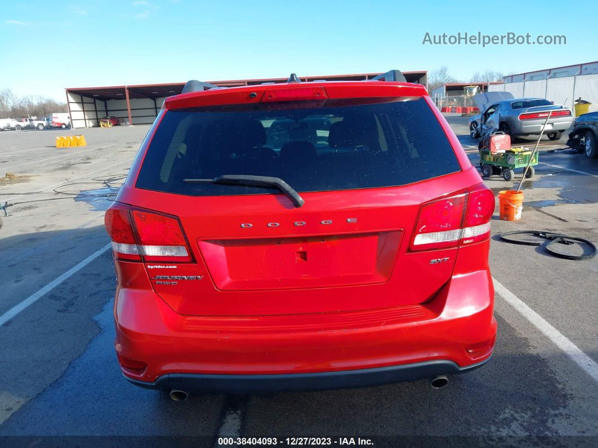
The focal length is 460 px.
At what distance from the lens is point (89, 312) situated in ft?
14.1

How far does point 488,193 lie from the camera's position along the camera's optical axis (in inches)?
90.9

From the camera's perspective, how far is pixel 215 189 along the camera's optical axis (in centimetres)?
221

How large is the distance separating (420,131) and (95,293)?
3.80 meters

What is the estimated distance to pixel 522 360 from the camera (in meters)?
3.16

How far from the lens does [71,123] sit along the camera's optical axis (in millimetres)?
59844

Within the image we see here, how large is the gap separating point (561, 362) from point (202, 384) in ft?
7.96

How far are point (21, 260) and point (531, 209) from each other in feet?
26.0

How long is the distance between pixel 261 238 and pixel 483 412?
1689 millimetres

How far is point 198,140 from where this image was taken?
2.39m

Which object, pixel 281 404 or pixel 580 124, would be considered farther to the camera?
pixel 580 124

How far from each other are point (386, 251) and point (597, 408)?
1.64 m

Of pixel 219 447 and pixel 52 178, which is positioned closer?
pixel 219 447

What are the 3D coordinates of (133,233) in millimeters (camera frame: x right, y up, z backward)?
(-812, -44, -2252)

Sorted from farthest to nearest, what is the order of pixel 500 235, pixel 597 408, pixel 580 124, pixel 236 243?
pixel 580 124
pixel 500 235
pixel 597 408
pixel 236 243

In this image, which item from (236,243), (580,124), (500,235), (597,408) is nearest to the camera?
(236,243)

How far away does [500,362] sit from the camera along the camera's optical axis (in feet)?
10.3

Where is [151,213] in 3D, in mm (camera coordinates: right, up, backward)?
(-709, 49, -2207)

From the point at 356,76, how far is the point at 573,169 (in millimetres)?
36527

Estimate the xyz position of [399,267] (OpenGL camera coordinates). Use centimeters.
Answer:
(49, -21, -221)

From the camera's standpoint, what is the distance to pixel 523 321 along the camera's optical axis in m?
3.74

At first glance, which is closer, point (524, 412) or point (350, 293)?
point (350, 293)

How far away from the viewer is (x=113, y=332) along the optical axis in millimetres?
3875
